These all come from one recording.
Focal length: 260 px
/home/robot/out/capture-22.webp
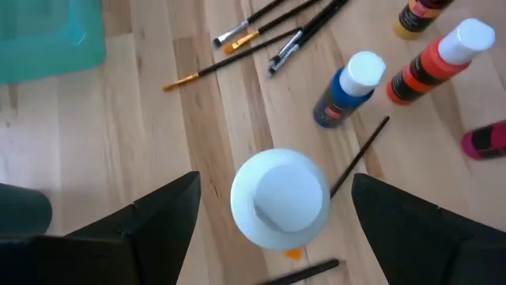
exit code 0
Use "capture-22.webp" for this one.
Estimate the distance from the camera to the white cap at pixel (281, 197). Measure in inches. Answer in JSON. {"result_in": 4.2}
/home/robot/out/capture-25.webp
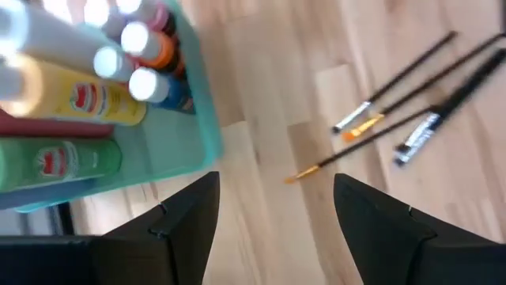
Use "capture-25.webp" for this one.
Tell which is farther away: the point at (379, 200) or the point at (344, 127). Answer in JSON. {"result": "point at (344, 127)"}
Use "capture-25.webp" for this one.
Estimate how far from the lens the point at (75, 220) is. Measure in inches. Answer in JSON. {"result_in": 14.1}
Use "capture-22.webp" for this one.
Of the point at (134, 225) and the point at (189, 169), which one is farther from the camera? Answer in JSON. {"result": "point at (189, 169)"}
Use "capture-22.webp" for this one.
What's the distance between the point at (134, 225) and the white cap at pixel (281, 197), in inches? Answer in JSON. {"result_in": 2.4}
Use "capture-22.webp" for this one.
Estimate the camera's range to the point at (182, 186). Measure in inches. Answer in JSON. {"result_in": 3.6}
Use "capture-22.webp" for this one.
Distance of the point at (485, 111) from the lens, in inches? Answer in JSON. {"result_in": 11.0}
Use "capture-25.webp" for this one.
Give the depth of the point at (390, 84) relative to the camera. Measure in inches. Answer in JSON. {"result_in": 10.5}
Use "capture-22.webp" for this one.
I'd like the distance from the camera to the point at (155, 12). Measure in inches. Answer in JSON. {"result_in": 12.1}
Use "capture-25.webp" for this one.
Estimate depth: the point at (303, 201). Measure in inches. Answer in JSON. {"result_in": 11.4}
